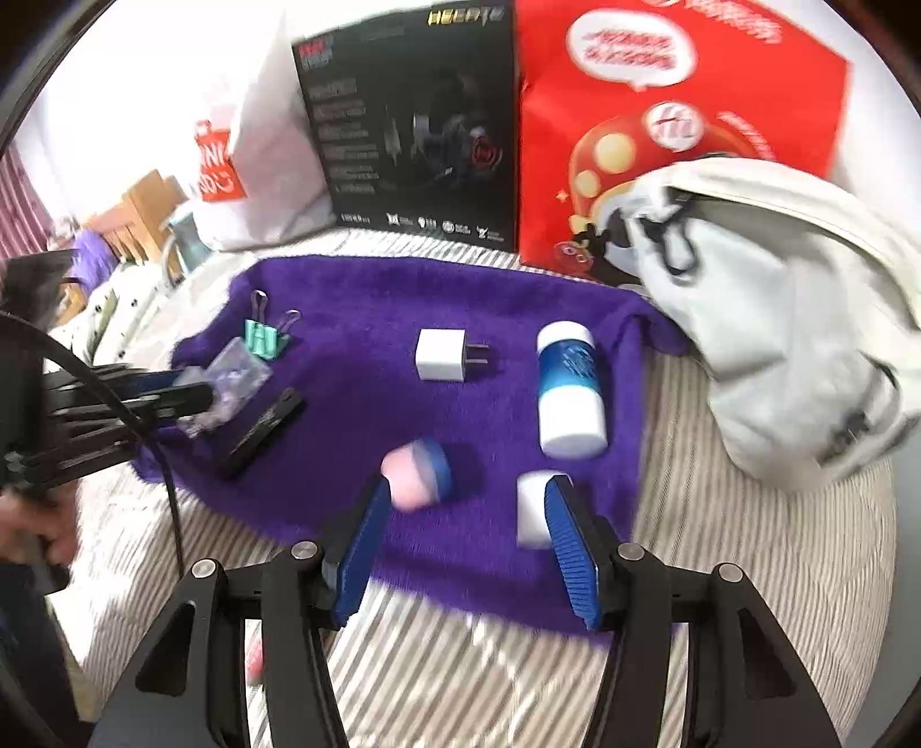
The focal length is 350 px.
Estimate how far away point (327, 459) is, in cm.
20.7
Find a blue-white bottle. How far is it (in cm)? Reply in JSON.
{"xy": [570, 406], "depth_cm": 17.7}
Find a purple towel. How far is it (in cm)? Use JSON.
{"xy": [350, 357], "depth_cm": 24.9}
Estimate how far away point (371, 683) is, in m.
0.14
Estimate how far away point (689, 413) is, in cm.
21.1
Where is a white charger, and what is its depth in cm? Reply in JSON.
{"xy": [442, 351], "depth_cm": 21.4}
